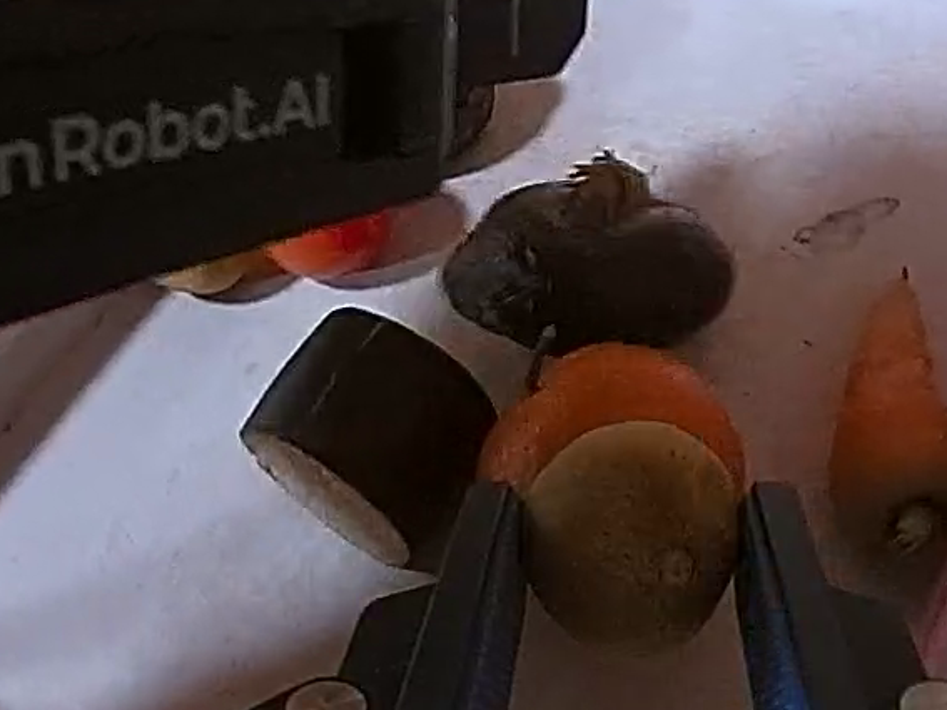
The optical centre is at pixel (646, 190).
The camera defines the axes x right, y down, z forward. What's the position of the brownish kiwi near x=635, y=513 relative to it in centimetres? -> [0.1, 3.1, 11.1]
